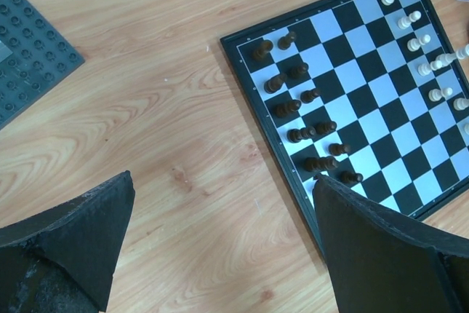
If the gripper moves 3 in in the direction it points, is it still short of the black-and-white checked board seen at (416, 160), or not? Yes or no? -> yes
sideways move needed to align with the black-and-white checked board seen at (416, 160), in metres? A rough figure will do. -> My estimate is 0.25 m right.
